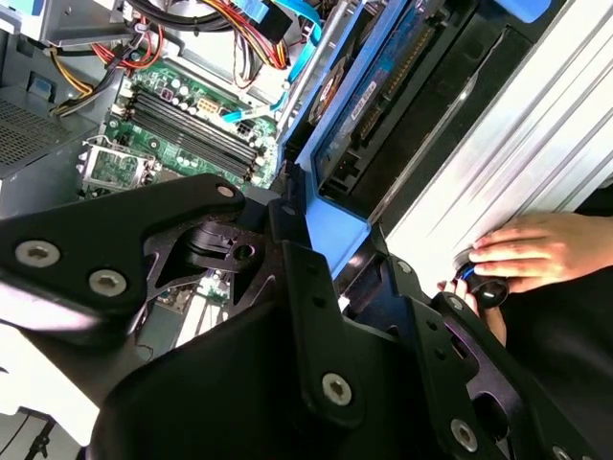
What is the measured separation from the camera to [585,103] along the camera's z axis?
0.40m

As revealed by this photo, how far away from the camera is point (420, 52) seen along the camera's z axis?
0.406 feet

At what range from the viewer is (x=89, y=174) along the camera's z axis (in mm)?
385

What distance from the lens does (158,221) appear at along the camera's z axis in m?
0.08

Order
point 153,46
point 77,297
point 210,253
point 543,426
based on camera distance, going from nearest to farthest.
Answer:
point 77,297 → point 543,426 → point 210,253 → point 153,46

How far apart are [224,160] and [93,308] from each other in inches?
13.97

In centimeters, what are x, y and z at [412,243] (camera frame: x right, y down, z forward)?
(13.6, 2.0, 48.0)

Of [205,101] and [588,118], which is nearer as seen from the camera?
[205,101]

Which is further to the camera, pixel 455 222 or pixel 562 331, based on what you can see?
pixel 562 331

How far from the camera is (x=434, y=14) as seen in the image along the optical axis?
12.0 centimetres

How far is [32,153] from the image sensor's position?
304 millimetres

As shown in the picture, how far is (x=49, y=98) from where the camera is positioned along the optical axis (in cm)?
37.9

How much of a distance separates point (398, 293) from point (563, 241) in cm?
41.2

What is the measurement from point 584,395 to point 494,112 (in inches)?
16.29

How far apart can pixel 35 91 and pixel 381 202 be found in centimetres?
39.9

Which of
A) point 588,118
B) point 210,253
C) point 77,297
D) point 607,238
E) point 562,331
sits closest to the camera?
point 77,297

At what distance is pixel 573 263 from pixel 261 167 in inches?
14.59

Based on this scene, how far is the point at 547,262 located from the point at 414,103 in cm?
38.5

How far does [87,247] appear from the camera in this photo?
69mm

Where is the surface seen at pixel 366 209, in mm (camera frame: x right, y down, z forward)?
(23, -7, 144)

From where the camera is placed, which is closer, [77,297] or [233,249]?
[77,297]

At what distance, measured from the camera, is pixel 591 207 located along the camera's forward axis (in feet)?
1.53

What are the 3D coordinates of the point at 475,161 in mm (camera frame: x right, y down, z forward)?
(193, -75, 427)
